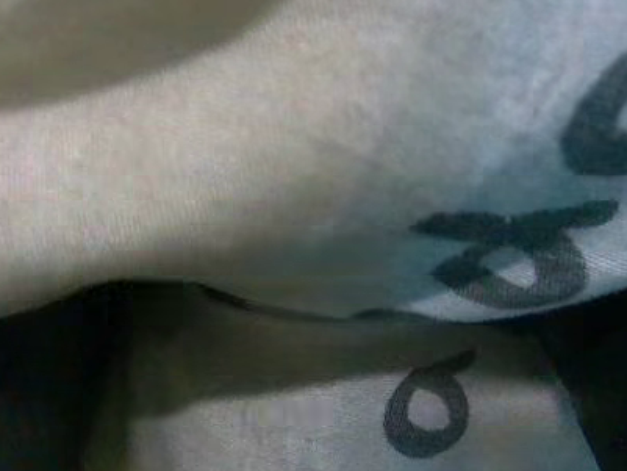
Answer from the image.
Work out how far the surface at [469, 119] is from the surface at [396, 354]. Report lengths in cm. About 4.3 cm
Work out how far the surface at [296, 32] is from the surface at [463, 429]. Report lengths in cm. About 6.1 cm
Work out how far the surface at [135, 75] is from the surface at [504, 213]. Report lengths in cm. About 3.7 cm
Given the surface at [296, 32] and the surface at [593, 381], return the one farther from the camera. The surface at [593, 381]
Could you estimate how much farther the surface at [463, 429] is from the camera than the surface at [135, 75] in cm? About 3.2 cm
